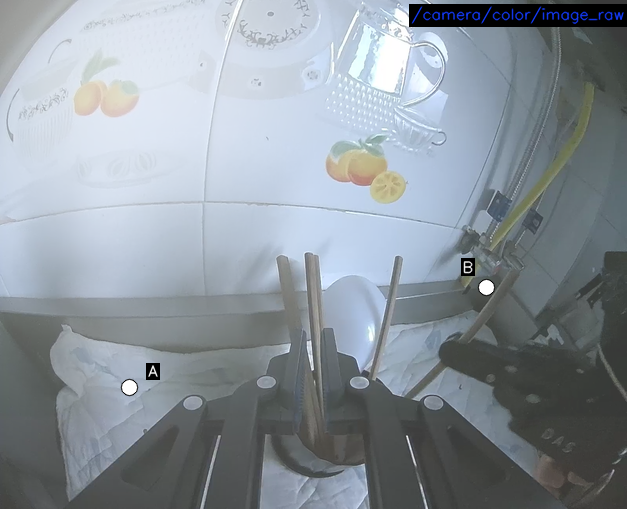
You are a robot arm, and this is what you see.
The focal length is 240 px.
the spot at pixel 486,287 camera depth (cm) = 46.3
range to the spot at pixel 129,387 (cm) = 21.7
